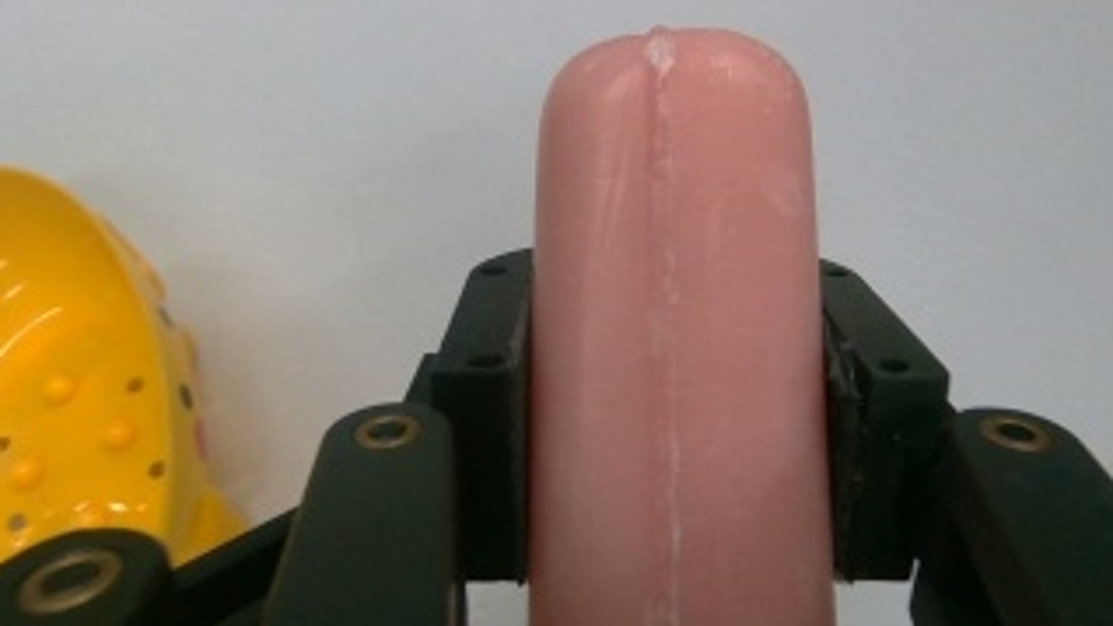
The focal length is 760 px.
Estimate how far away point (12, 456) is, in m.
0.181
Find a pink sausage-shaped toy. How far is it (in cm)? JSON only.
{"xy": [684, 617], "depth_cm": 7.0}
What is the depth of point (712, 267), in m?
0.078
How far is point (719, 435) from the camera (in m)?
0.075
